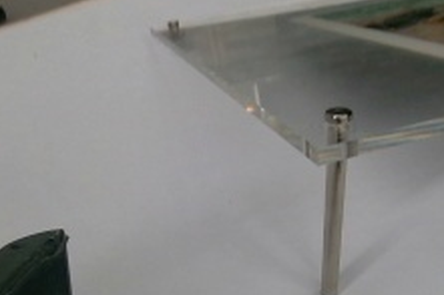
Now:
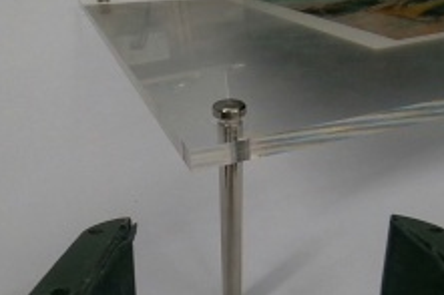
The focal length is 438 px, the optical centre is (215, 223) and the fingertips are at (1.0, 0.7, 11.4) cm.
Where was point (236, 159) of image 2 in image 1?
[345, 157]
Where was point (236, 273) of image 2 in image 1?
[335, 256]
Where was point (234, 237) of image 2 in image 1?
[334, 223]
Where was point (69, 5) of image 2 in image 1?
[142, 33]
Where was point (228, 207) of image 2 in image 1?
[332, 198]
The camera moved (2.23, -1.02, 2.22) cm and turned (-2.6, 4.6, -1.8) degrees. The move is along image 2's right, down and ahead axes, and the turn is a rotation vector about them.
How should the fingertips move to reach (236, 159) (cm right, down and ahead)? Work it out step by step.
In image 1: (345, 157)
Lens distortion: small
With the camera's turn undone = (345, 157) rotated by (2.6, -4.6, 1.8) degrees = (311, 142)
Shift in x = 311 - 236 = 75 px
Pixels from centre = 311 - 215 = 96 px
Depth = (focal length * move right - pixels from centre * move ahead) / shift = (438 * 2.23 - 96 * 2.22) / 75 = (976.74 - 213.12) / 75 = 763.62 / 75 = 10.2 cm
Right of the camera = (x - centre x) * depth / focal length = (236 - 215) * 10.2 / 438 = 0.5 cm
Down from the camera = (y - centre y) * depth / focal length = (159 - 223) * 10.2 / 438 = -1.5 cm
From the fingertips = (right, down, depth) - fingertips = (0.5, -1.5, 10.2) - (1.0, 0.7, 11.4) = (-0.5, -2.2, -1.2) cm
Between the fingers? no
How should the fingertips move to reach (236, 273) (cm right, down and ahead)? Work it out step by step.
In image 1: (335, 256)
Lens distortion: small
With the camera's turn undone = (335, 256) rotated by (2.6, -4.6, 1.8) degrees = (297, 239)
Shift in x = 297 - 236 = 61 px
Pixels from centre = 297 - 215 = 82 px
Depth = (focal length * move right - pixels from centre * move ahead) / shift = (438 * 2.23 - 82 * 2.22) / 61 = (976.74 - 182.04) / 61 = 794.7 / 61 = 13.0 cm
Right of the camera = (x - centre x) * depth / focal length = (236 - 215) * 13.0 / 438 = 0.6 cm
Down from the camera = (y - centre y) * depth / focal length = (273 - 223) * 13.0 / 438 = 1.5 cm
From the fingertips = (right, down, depth) - fingertips = (0.6, 1.5, 13.0) - (1.0, 0.7, 11.4) = (-0.4, 0.8, 1.6) cm
Between the fingers? maybe
